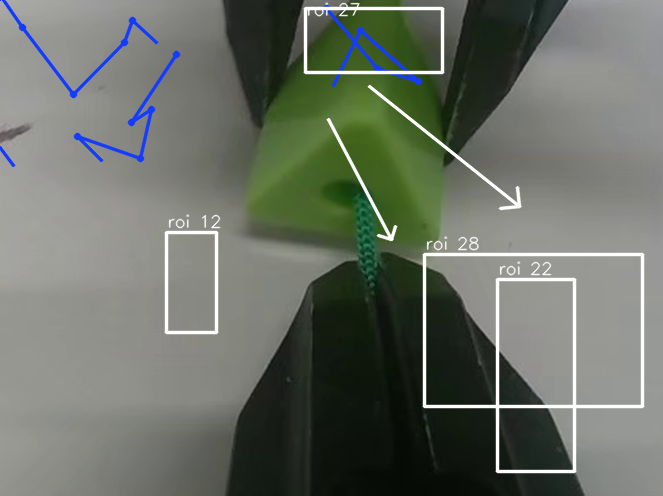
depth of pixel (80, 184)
10.6 cm
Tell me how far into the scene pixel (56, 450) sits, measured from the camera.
8.6 cm
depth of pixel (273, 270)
9.9 cm
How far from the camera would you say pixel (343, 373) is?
6.6 cm
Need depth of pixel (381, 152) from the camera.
8.3 cm
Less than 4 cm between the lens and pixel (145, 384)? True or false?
false
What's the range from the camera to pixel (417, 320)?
7.4 cm
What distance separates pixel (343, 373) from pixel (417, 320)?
1.3 cm
